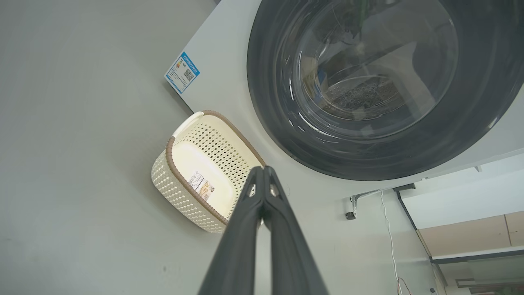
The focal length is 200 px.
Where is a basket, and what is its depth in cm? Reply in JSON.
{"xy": [204, 168], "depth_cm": 59.7}
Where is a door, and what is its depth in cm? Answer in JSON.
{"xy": [385, 86], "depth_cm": 43.2}
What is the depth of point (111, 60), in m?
0.527
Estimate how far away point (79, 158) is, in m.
0.391
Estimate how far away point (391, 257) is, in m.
1.759
